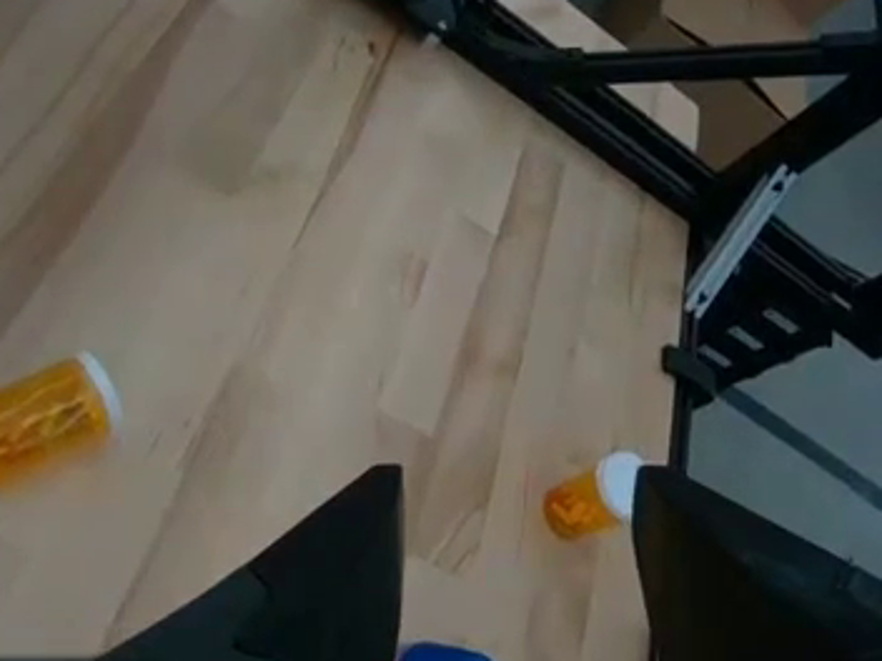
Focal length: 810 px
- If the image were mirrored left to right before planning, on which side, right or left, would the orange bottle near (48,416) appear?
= right
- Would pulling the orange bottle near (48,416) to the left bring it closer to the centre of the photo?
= no
